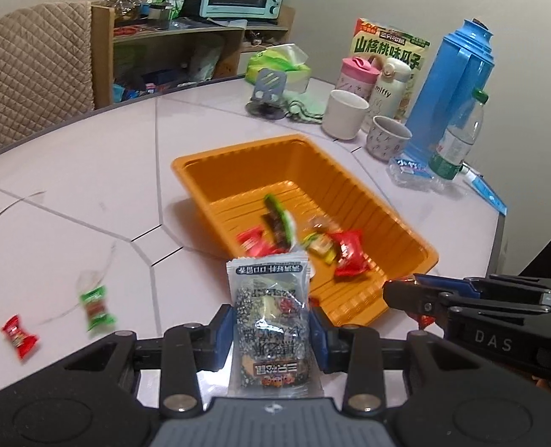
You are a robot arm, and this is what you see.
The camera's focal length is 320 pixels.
Distance from the blue thermos @ column 449, row 92 to the grey speckled snack packet @ column 270, row 319? Tell me briefly. Answer: They're about 59.0 cm apart.
Depth ordering question: the red candy @ column 19, row 336 in front of the phone stand @ column 268, row 92 relative to the camera? (yes/no) Answer: Yes
how much deeper in the frame is the seed bag @ column 390, row 49 than the blue thermos @ column 449, row 92
Tell me briefly. Answer: Around 15.6 cm deeper.
Compute the depth of the pink bottle @ column 354, row 76 in camera coordinates. Tell me briefly. Answer: 63.5 cm from the camera.
what is distance of the grey speckled snack packet @ column 270, row 319 to the camera
Tell me briefly. Answer: Somewhere near 14.5 cm.
